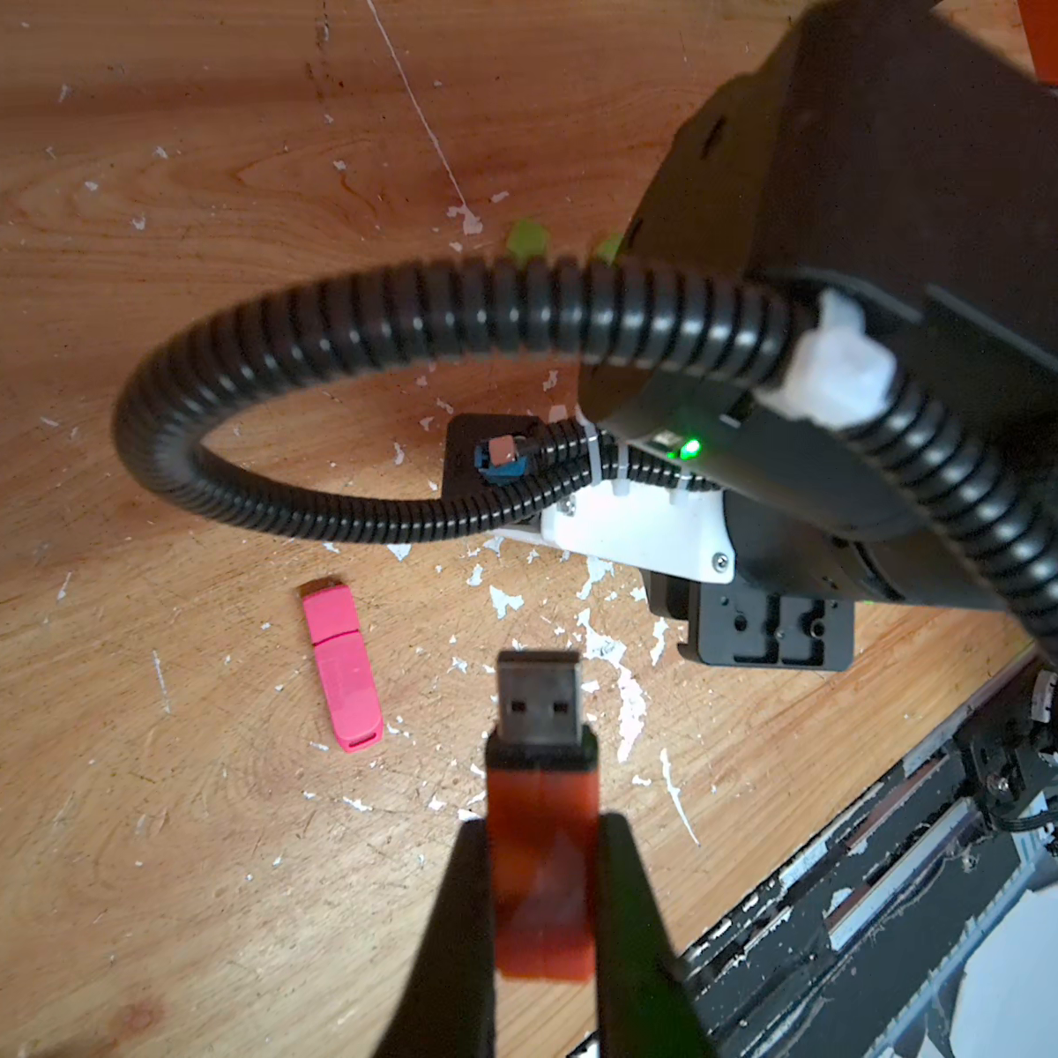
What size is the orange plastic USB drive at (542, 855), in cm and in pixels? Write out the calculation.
Actual size: about 4.4 cm
Edge pixels: (542, 651), (542, 979)
Size in the image = 979 - 651 = 328 px
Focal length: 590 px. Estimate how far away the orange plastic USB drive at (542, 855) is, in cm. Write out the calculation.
Distance from the camera = focal length * actual size / size in the image = 590 * 4.4 / 328 = 7.9 cm
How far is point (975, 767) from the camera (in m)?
0.391
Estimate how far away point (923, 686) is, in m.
0.381
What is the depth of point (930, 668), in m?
0.386
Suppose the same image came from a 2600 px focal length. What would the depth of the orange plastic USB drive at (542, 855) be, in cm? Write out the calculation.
Distance from the camera = focal length * actual size / size in the image = 2600 * 4.4 / 328 = 34.9 cm
